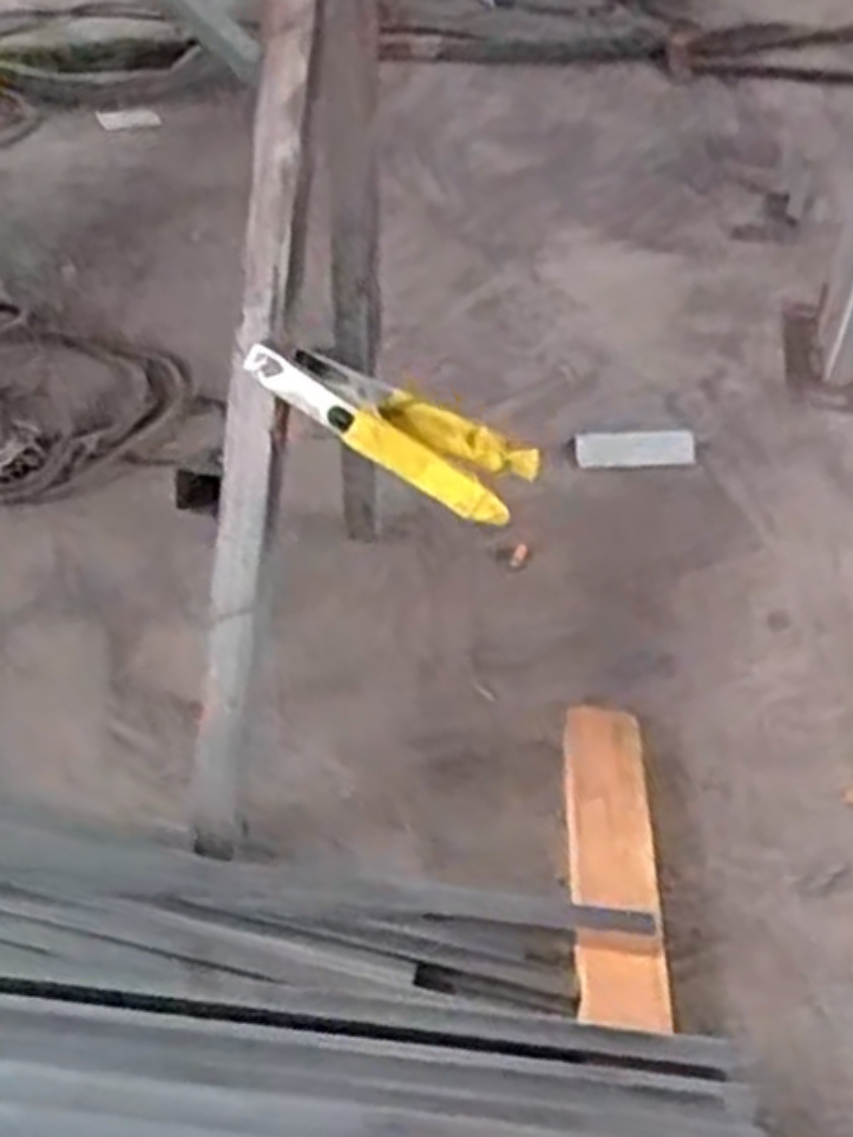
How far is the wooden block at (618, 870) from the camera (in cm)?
101.1
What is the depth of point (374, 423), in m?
0.85
